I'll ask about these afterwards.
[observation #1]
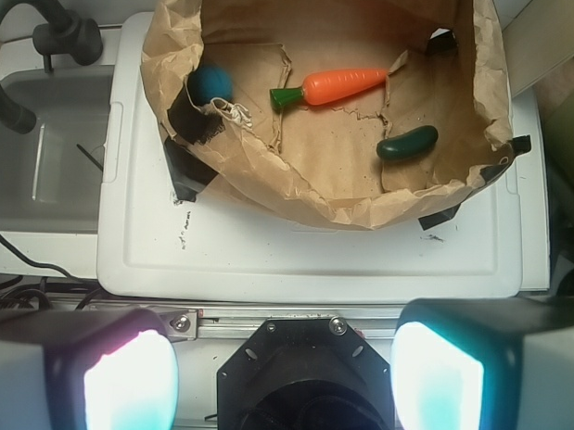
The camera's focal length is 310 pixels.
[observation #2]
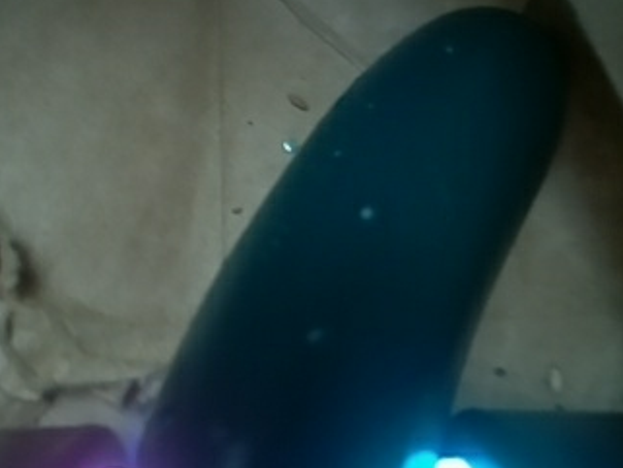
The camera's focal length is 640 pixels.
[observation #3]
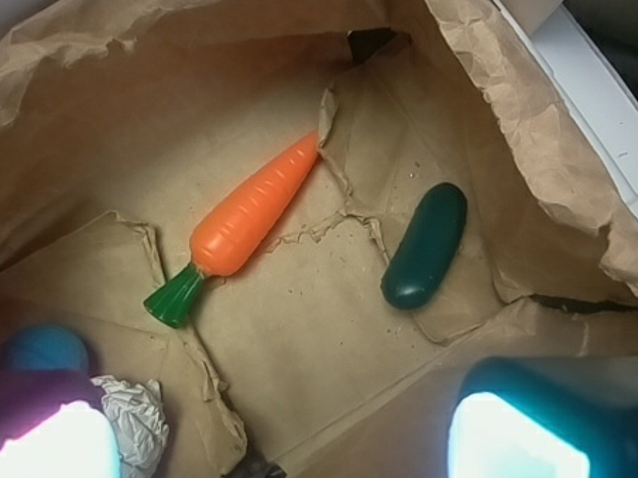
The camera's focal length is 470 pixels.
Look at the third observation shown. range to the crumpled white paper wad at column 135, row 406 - 18.5 centimeters
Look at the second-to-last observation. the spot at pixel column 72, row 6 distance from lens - 7.1 centimeters
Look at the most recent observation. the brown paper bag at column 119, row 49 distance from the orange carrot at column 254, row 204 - 9.0 centimeters
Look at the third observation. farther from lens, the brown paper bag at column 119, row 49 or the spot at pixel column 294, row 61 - the spot at pixel column 294, row 61
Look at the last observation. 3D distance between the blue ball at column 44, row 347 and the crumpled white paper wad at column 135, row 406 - 4.8 centimeters
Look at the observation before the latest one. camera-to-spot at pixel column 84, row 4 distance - 7.2 centimeters
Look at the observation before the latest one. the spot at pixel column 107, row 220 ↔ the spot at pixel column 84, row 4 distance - 2.6 centimeters
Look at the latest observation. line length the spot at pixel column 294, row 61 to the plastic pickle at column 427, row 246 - 11.1 centimeters
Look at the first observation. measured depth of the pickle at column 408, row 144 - 26.5 centimeters
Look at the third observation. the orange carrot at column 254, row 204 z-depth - 21.6 centimeters
